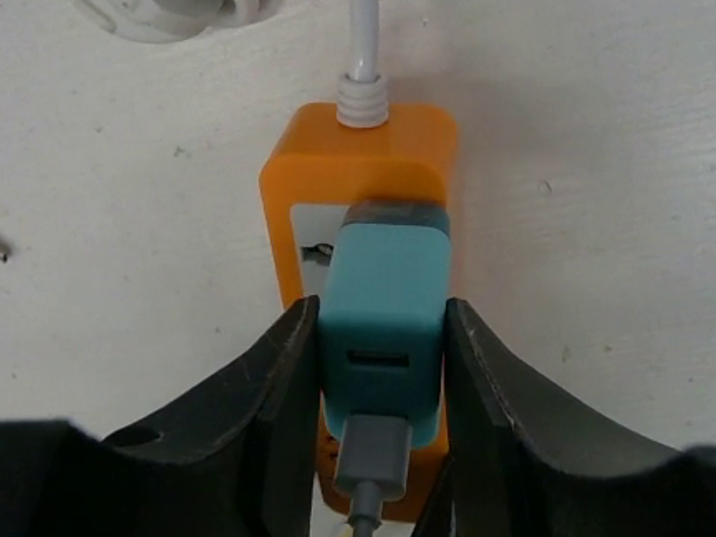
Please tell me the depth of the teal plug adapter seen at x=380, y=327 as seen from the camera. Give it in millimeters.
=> approx. 134 mm
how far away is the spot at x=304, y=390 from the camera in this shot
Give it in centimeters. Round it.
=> approx. 9 cm
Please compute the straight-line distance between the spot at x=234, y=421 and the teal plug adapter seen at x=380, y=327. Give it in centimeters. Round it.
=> approx. 6 cm
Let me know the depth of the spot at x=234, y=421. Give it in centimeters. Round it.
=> approx. 8 cm
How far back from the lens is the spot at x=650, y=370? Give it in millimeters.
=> approx. 232 mm
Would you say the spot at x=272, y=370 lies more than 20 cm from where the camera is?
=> no
